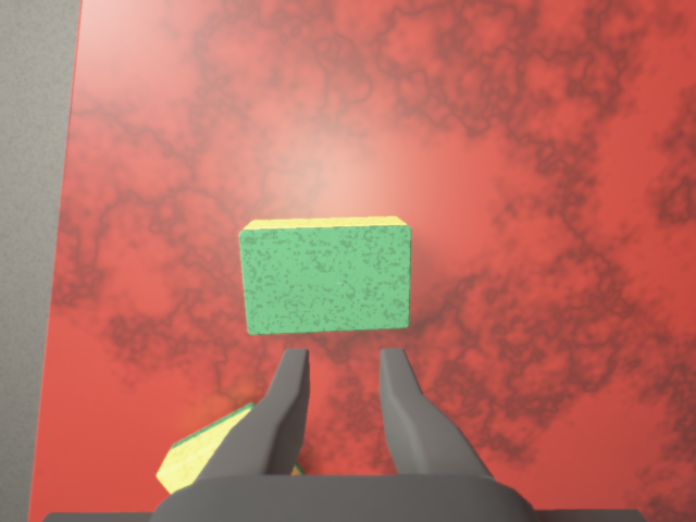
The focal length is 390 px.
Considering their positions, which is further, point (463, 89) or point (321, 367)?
point (321, 367)

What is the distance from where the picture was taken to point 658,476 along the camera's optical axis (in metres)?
0.30

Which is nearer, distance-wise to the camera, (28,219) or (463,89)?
(463,89)

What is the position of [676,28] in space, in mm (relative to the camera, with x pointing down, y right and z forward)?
(-132, 187, 222)

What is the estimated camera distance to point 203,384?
25.9 cm

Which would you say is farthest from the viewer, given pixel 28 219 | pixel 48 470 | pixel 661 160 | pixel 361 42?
pixel 28 219

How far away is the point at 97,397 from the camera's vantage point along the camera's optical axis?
0.840 ft

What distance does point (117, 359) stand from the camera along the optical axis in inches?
9.86

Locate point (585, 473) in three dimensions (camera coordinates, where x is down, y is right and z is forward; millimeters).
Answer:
(163, 182, 298)

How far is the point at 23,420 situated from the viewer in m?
1.10

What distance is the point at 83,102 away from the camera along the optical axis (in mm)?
212

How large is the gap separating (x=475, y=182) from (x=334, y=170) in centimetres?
8.6

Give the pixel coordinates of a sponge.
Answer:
(326, 274)

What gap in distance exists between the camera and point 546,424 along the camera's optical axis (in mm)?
285

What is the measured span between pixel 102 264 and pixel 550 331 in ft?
0.96

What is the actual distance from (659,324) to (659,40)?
0.592 ft

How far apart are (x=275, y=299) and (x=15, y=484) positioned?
1.48 meters

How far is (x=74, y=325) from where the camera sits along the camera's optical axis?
0.24 metres
